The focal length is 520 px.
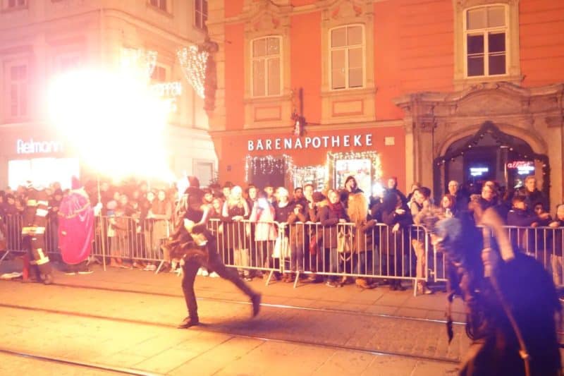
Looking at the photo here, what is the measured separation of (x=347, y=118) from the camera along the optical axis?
1617 cm

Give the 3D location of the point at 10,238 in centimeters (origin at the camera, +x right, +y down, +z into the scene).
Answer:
(-675, 125, 1305)

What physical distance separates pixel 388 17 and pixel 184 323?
12.0 m

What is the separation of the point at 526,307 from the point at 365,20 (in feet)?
45.5

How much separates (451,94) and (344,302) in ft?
27.2

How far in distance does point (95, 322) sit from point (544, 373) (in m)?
5.75

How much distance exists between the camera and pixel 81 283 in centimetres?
997

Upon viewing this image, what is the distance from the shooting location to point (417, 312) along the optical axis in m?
7.62

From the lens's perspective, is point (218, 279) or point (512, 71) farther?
point (512, 71)

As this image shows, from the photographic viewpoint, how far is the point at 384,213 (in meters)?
9.39

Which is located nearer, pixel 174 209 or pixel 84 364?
pixel 84 364

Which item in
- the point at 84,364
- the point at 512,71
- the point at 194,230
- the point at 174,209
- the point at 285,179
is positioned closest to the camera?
the point at 84,364

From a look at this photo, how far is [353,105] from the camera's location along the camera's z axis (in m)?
16.1

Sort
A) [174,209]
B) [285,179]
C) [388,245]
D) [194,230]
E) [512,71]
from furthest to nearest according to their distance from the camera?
[285,179]
[512,71]
[174,209]
[388,245]
[194,230]

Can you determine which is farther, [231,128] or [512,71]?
[231,128]

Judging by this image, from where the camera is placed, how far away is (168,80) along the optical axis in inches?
911

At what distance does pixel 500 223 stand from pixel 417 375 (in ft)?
7.54

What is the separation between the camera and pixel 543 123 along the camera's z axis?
544 inches

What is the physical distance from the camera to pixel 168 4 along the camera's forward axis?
918 inches

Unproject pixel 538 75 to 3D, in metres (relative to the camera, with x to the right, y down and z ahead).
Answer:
(6.92, -3.04, 14.11)

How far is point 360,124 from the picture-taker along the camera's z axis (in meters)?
15.9

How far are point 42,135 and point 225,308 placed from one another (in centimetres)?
1682

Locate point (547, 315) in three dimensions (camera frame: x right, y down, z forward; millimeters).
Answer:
(1676, 806, 3309)
